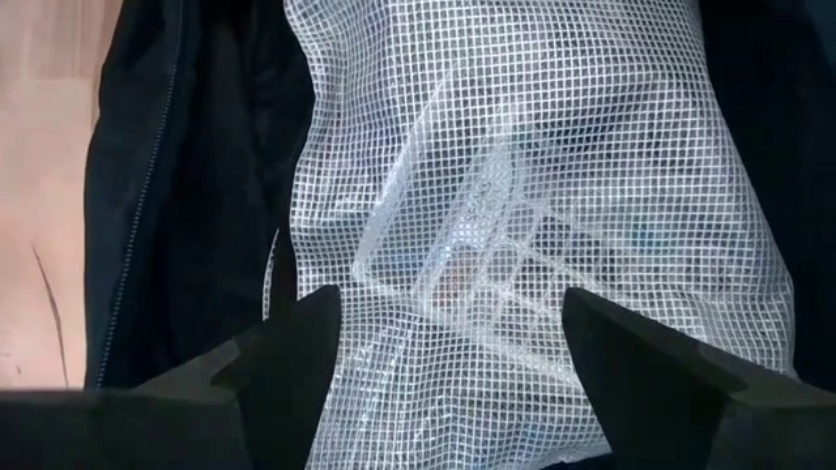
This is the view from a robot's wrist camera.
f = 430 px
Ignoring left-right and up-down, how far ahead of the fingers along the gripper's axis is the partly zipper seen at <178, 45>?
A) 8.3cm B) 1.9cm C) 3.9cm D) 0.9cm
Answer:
A
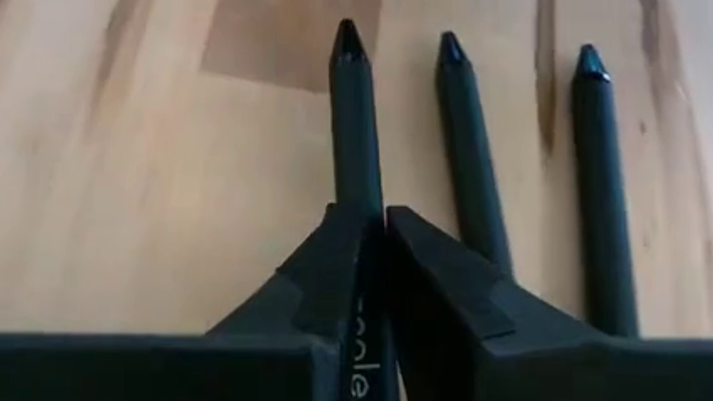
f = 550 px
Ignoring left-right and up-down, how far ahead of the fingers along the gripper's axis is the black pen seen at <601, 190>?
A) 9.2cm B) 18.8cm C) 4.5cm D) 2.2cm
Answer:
D
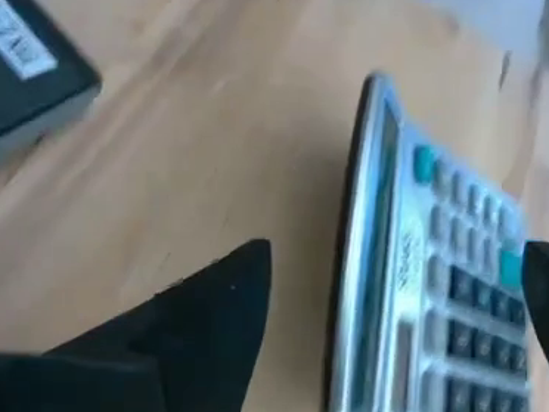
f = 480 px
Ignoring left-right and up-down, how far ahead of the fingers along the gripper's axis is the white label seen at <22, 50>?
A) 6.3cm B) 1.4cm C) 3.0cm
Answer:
C
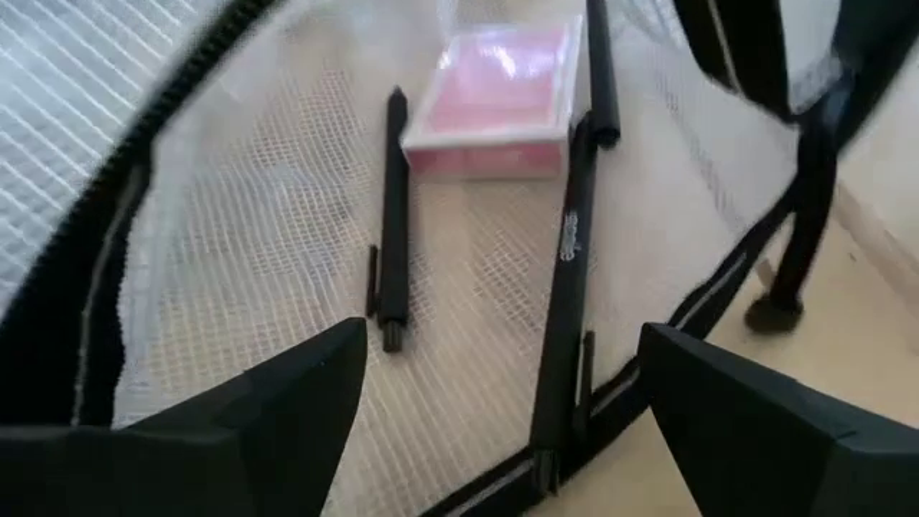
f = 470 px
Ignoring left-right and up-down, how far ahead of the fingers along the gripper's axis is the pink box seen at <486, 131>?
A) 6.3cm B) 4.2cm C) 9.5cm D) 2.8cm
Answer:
C
